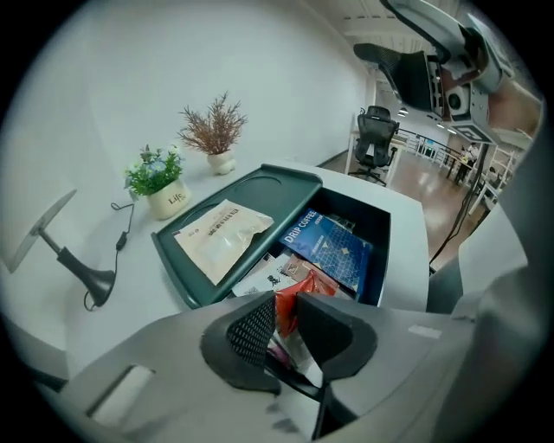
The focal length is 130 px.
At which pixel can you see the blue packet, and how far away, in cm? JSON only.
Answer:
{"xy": [333, 252], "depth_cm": 16.2}

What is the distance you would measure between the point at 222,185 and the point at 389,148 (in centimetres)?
209.0

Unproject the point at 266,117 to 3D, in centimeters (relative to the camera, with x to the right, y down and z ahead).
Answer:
(-13.2, -104.8, 108.4)

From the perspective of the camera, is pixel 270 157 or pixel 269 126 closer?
pixel 269 126

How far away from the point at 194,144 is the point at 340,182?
0.503 meters

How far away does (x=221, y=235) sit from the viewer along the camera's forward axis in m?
0.122

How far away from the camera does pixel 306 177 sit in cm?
21.6

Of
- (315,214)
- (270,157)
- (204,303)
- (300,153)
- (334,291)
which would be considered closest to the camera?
(204,303)

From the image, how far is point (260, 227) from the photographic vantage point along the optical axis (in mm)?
130

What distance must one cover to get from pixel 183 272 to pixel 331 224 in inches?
8.04

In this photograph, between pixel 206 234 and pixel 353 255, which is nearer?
pixel 206 234

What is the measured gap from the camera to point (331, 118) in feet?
6.114

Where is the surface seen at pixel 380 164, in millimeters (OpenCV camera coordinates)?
(1404, -803, 1458)

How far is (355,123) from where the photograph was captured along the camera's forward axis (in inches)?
106.06

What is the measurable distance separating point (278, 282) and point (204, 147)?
49.2 cm

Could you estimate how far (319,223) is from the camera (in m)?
0.193

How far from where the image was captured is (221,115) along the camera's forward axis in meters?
0.354

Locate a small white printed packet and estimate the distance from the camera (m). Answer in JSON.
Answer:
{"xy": [262, 279], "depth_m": 0.128}

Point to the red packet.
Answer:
[312,283]

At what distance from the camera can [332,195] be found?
0.684 ft
